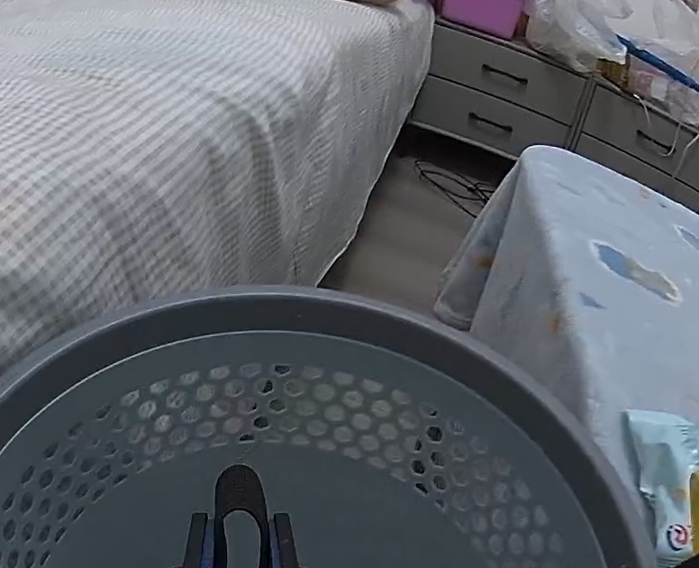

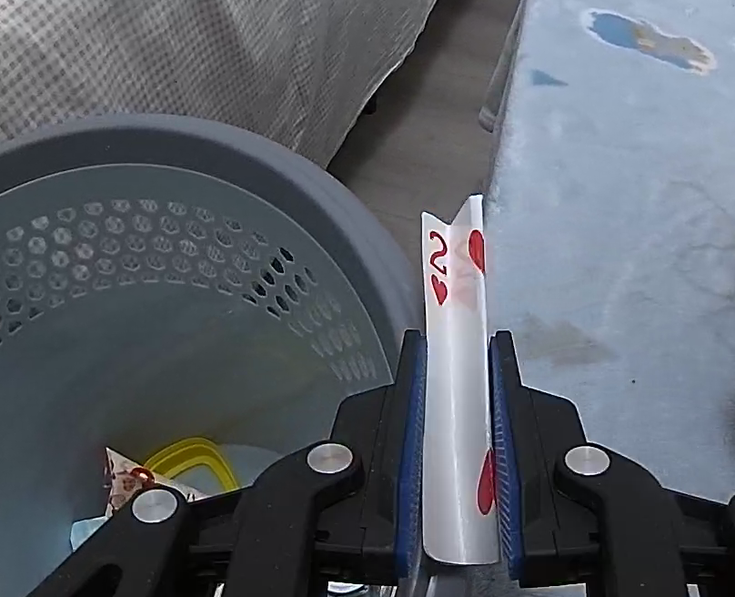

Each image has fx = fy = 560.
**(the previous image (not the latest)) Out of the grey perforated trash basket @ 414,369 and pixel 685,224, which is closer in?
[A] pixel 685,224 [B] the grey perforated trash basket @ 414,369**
[B] the grey perforated trash basket @ 414,369

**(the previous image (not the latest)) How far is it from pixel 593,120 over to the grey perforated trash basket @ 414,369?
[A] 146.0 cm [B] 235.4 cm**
[A] 146.0 cm

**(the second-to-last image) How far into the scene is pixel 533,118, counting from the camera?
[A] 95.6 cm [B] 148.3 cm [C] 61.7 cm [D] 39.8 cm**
[B] 148.3 cm

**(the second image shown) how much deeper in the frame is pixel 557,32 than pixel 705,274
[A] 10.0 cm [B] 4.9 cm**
[A] 10.0 cm

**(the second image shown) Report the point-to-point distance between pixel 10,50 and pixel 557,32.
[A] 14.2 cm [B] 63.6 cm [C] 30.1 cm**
[C] 30.1 cm

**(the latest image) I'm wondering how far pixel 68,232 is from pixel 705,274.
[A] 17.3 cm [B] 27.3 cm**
[B] 27.3 cm

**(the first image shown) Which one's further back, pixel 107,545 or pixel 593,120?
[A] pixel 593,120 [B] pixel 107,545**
[A] pixel 593,120

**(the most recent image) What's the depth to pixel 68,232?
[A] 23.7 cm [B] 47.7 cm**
[A] 23.7 cm

